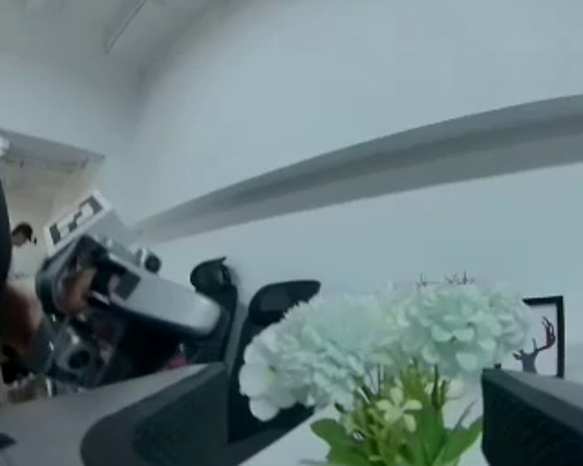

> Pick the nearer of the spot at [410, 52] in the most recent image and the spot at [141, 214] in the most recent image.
The spot at [410, 52] in the most recent image.
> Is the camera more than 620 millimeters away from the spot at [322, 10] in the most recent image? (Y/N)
Y.
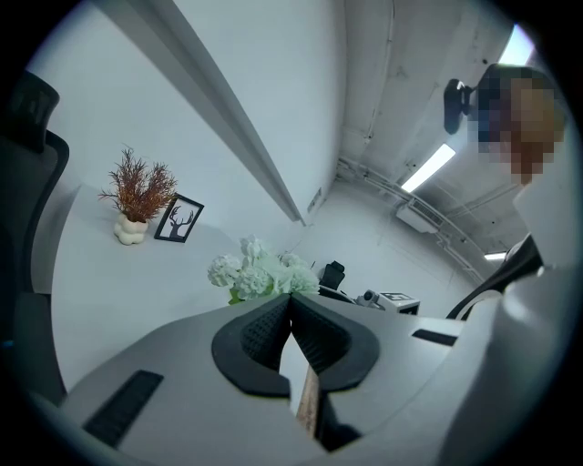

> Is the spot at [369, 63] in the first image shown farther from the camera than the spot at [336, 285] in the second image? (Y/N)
N.
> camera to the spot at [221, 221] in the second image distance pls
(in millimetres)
1133 millimeters.
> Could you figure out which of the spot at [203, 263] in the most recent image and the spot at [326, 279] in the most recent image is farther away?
The spot at [326, 279] in the most recent image.
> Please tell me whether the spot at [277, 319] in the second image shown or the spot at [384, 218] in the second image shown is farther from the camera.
The spot at [384, 218] in the second image shown.
